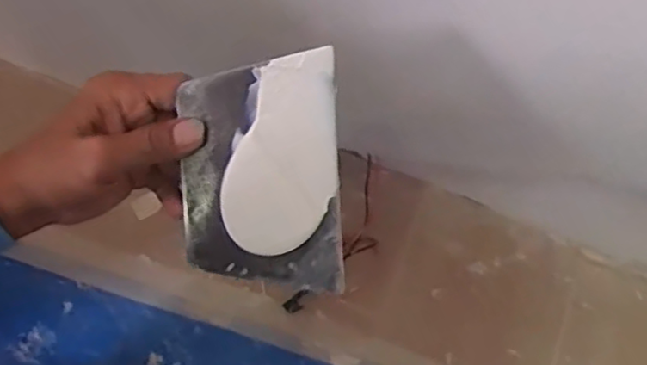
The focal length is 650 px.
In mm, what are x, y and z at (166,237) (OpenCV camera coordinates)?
(-189, 66, 782)

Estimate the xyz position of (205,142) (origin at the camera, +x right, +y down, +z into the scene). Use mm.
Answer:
(-73, -25, 400)

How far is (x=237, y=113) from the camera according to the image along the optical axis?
393 mm

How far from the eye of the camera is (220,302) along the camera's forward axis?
759mm

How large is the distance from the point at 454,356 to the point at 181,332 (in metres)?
0.313

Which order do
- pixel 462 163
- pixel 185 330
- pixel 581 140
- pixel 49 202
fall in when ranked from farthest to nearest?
1. pixel 185 330
2. pixel 462 163
3. pixel 581 140
4. pixel 49 202

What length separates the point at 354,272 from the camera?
0.768 metres

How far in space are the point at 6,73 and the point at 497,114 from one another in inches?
25.21

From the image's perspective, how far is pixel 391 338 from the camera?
29.54 inches

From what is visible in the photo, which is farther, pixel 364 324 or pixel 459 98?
pixel 364 324

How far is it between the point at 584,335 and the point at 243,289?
402 millimetres

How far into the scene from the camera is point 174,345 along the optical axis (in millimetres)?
735

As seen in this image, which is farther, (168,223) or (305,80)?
(168,223)

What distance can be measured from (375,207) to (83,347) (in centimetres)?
36.9

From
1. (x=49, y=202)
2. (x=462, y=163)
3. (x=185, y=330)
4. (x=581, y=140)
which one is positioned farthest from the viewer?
(x=185, y=330)

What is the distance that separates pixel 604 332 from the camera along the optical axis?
761 mm

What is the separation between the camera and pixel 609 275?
0.785 m

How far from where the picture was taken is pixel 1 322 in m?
0.734

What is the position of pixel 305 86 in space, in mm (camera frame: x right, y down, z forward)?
(-11, -57, 385)

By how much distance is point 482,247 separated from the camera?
79.4 centimetres

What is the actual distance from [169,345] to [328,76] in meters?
0.465

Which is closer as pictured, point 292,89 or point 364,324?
point 292,89

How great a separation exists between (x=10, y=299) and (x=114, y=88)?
47.7 centimetres
